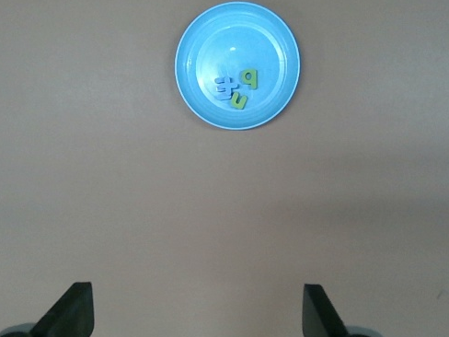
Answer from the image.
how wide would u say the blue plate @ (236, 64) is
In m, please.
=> 0.199
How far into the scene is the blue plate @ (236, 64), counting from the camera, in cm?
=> 58.5
